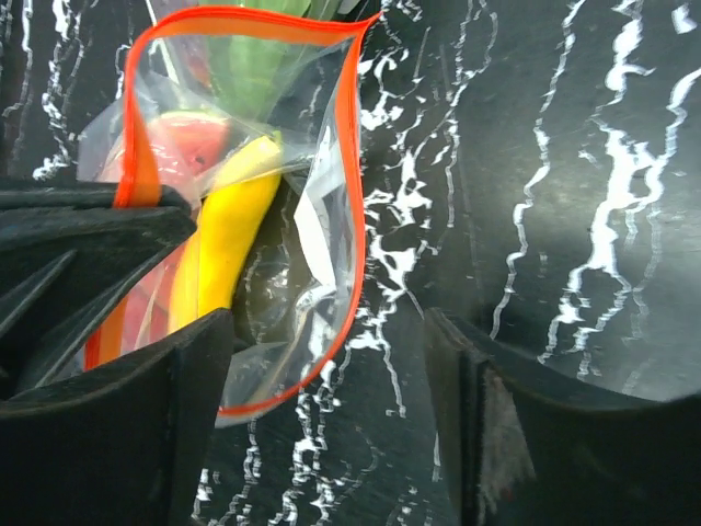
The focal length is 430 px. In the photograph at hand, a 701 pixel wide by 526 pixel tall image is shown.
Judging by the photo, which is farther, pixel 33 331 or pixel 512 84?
pixel 512 84

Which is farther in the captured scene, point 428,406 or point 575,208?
point 428,406

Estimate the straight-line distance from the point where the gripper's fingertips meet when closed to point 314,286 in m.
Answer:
0.115

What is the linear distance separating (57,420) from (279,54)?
20.9 cm

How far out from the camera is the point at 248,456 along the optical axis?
11.81 inches

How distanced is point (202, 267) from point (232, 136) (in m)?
0.080

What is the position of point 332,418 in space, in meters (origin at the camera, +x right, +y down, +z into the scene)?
(-0.012, 0.094, 0.267)

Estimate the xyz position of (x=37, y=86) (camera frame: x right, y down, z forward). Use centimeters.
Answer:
(-28.4, -16.4, 38.6)

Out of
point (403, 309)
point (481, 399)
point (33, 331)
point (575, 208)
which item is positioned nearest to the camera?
point (481, 399)

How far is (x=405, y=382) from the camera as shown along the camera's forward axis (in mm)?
244

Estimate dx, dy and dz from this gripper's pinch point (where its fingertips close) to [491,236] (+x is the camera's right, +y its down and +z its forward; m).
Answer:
(0.079, -0.032, 0.068)

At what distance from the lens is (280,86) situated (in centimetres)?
24.1

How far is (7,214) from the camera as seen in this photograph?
0.369ft

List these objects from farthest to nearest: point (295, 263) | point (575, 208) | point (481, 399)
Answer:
1. point (295, 263)
2. point (575, 208)
3. point (481, 399)

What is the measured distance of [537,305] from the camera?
0.210m

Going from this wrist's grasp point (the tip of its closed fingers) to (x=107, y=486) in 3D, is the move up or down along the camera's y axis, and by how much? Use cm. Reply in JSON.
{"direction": "down", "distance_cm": 2.1}

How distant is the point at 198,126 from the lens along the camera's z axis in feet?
0.776

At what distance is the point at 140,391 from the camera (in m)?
0.085

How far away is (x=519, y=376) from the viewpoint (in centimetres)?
8.5

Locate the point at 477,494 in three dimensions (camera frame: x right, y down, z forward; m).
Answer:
(0.029, 0.053, 0.100)

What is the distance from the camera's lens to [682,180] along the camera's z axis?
0.181 meters

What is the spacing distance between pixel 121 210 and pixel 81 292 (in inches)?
1.18

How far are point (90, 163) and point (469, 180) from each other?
0.313 meters

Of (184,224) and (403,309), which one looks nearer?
(184,224)

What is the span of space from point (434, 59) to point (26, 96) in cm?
38.7

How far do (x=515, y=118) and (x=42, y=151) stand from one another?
1.333 feet

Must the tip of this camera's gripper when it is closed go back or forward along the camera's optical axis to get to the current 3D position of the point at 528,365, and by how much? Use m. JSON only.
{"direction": "back", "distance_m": 0.057}
